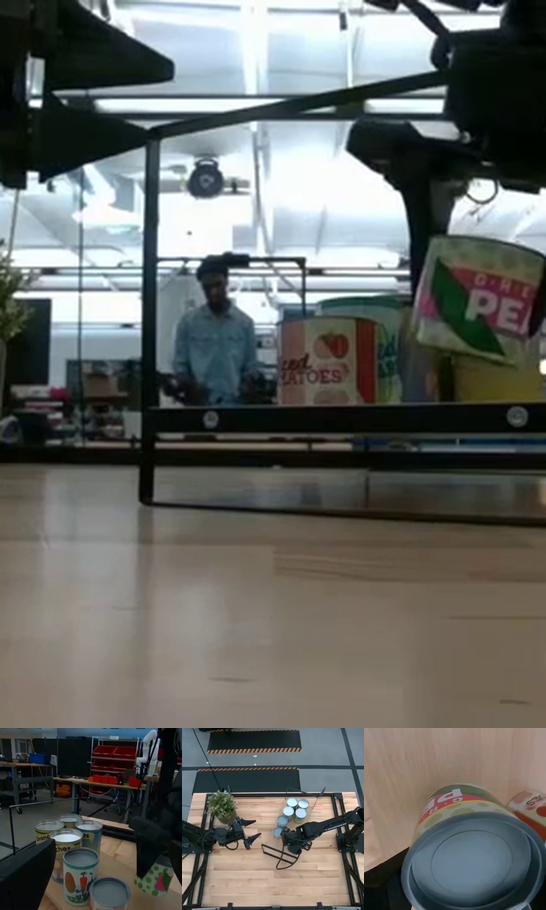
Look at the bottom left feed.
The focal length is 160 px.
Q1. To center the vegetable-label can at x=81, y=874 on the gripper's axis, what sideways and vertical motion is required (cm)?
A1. Left: 4.4 cm, down: 12.3 cm.

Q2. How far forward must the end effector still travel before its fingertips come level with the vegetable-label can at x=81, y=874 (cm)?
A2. Roughly 12.9 cm.

